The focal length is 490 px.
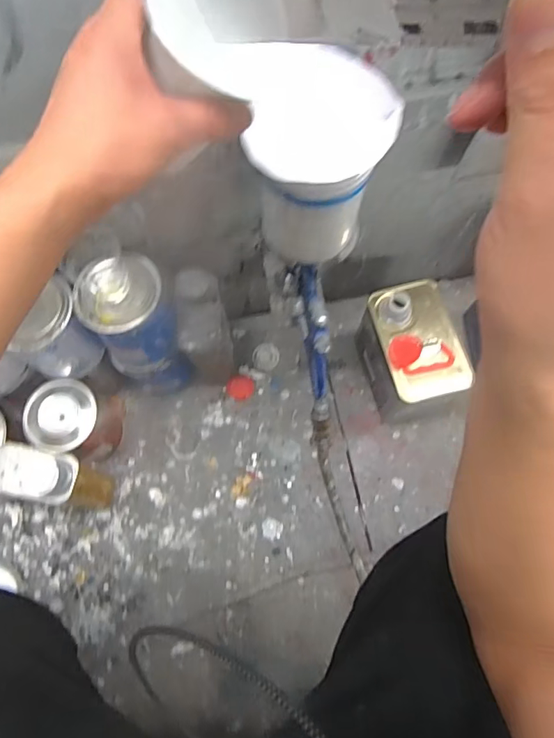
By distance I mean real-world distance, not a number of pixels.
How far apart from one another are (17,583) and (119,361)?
0.364 metres

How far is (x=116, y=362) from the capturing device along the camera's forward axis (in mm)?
719

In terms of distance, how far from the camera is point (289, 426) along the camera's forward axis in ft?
2.720

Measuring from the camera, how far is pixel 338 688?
425 millimetres

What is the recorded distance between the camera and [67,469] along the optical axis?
2.055 ft

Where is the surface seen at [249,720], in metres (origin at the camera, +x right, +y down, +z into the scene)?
(-0.039, 0.494, 0.709)

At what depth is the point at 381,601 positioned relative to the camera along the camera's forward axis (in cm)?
43.3

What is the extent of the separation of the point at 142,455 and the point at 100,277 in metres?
0.338

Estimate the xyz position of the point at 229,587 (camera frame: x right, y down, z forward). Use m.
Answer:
(-0.071, 0.327, 0.748)

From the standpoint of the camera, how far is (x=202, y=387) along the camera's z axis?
839 mm

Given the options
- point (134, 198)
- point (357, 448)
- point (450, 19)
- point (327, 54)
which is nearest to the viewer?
point (450, 19)

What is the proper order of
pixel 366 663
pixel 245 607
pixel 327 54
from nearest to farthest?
1. pixel 327 54
2. pixel 366 663
3. pixel 245 607

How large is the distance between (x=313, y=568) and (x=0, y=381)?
538mm

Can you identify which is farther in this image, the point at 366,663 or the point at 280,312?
the point at 280,312

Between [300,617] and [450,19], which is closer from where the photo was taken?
[450,19]

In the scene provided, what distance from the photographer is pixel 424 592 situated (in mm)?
409

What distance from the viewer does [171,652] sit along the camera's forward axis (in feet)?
2.366

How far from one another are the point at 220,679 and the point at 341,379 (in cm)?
48.8

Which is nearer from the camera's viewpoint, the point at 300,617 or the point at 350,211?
the point at 350,211

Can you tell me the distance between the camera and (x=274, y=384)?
850mm

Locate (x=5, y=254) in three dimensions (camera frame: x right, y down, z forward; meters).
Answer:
(-0.122, -0.052, 0.219)

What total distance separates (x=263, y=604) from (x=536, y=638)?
53.7cm

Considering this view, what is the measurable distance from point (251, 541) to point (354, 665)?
364 millimetres
